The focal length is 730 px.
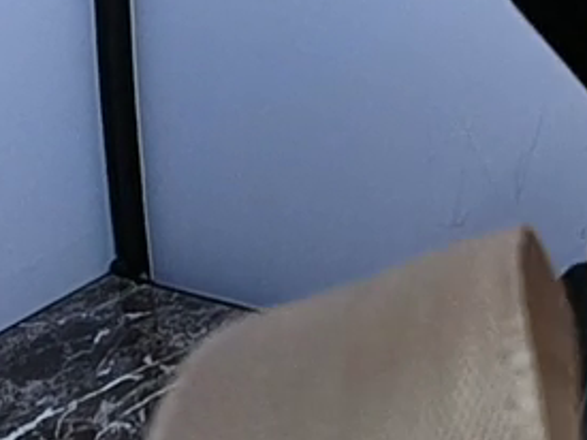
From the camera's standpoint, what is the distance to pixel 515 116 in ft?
2.018

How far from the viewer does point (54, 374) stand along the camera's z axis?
622 millimetres

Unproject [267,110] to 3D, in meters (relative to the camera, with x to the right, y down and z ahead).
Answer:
(-0.027, -0.113, 0.752)

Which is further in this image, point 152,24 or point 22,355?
point 152,24

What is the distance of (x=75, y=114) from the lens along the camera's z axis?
0.798 m

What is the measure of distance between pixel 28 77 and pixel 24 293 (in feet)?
0.755

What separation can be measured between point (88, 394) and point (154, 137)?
350 mm

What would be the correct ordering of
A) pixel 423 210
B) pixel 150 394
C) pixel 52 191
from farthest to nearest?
pixel 52 191 → pixel 423 210 → pixel 150 394

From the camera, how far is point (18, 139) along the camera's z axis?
73.1cm

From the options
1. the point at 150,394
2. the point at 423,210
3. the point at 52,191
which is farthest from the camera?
the point at 52,191

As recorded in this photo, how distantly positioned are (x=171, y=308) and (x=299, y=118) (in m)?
0.234

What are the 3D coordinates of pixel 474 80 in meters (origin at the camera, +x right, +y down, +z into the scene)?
(0.159, -0.124, 0.625)

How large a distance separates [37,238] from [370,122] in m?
0.381

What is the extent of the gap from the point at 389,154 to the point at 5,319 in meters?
0.439

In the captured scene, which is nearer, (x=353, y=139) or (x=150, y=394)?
(x=150, y=394)

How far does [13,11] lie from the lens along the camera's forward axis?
69.6 cm

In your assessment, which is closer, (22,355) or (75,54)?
(22,355)

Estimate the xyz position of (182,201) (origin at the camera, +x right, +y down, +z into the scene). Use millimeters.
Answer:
(-130, -21, 854)

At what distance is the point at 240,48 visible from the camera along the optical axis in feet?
2.448

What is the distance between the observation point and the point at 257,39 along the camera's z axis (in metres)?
0.731

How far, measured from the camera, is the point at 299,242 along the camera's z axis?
0.781m

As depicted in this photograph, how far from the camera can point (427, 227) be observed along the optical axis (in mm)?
696

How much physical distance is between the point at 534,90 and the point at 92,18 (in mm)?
492
